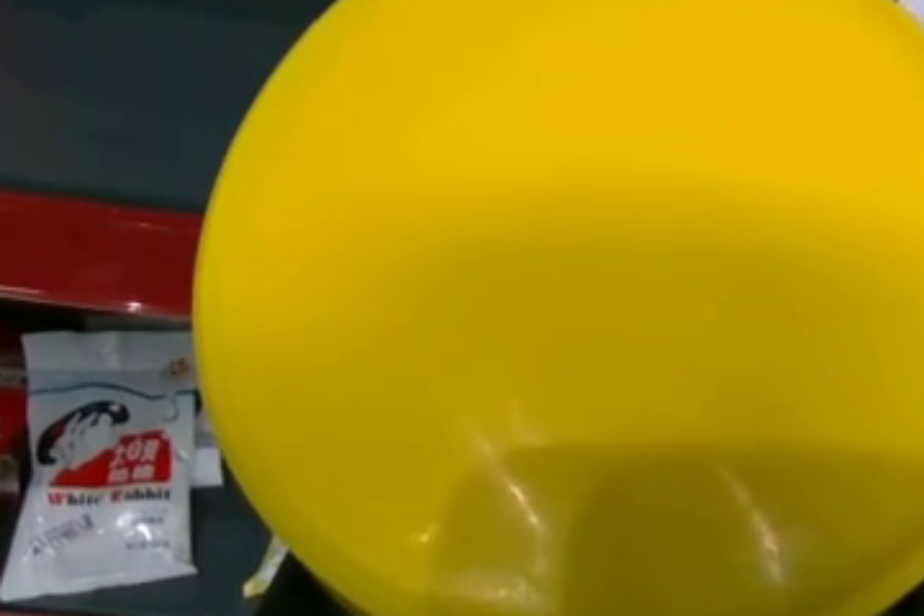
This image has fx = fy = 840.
I'm wondering whether the white packet seen at x=103, y=532 is less wide than 50mm. (Y/N)
Answer:
N
What's your best estimate of how long the white packet seen at x=103, y=532 is? Roughly is fine.
Answer:
Approx. 212mm
